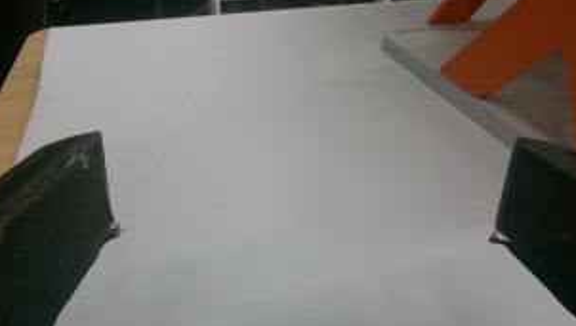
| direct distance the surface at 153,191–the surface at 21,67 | 22.9 cm. |
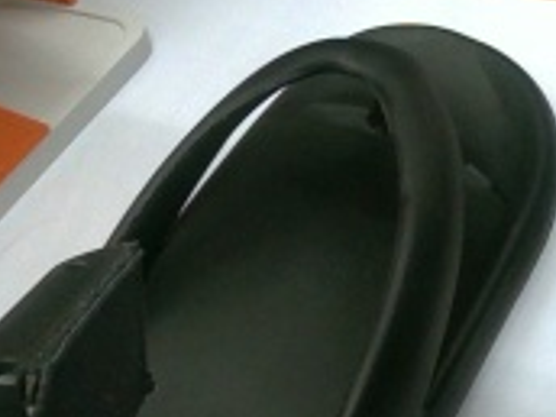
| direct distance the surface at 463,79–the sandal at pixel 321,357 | 13.2 cm. |
